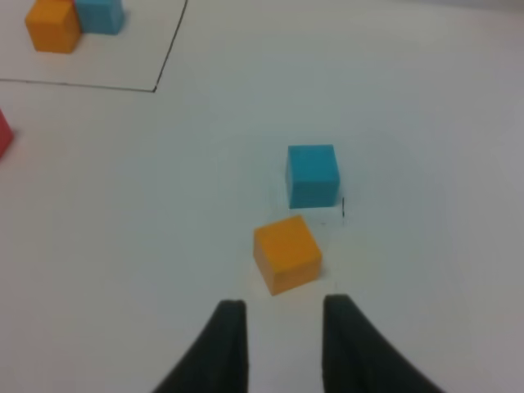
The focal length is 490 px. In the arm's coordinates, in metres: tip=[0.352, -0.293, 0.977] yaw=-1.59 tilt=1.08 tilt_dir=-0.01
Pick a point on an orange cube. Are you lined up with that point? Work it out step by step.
Orange cube: pixel (287, 252)
Spot straight below the gripper: below the image
Gap right in the image ≈ 0.012 m
Gap up in the image ≈ 0.151 m
Image right, in the arm's axes = (cos(yaw), sin(yaw)) = (cos(-1.59), sin(-1.59)) = (-0.019, -1.000)
Image up, in the arm's axes = (-sin(yaw), cos(yaw)) = (1.000, -0.019)
Move = gap right × image right + gap up × image up = 0.012 × (-0.019, -1.000) + 0.151 × (1.000, -0.019) = (0.151, -0.015) m
Target = tip + move = (0.352, -0.293) + (0.151, -0.015) = (0.503, -0.308) m
Distance to move = √(0.151² + (-0.015)²) = 0.152 m
Lined up (within 0.02 m)? 0.152 ≥ 0.02, so no
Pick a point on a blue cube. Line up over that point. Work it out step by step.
Blue cube: pixel (313, 175)
Spot straight below the gripper: below the image
Gap right in the image ≈ 0.037 m
Gap up in the image ≈ 0.226 m
Image right, in the arm's axes = (cos(yaw), sin(yaw)) = (cos(-1.59), sin(-1.59)) = (-0.019, -1.000)
Image up, in the arm's axes = (-sin(yaw), cos(yaw)) = (1.000, -0.019)
Move = gap right × image right + gap up × image up = 0.037 × (-0.019, -1.000) + 0.226 × (1.000, -0.019) = (0.225, -0.041) m
Target = tip + move = (0.352, -0.293) + (0.225, -0.041) = (0.577, -0.334) m
Distance to move = √(0.225² + (-0.041)²) = 0.229 m
Lined up already (within 0.02 m)? 0.229 ≥ 0.02, so no
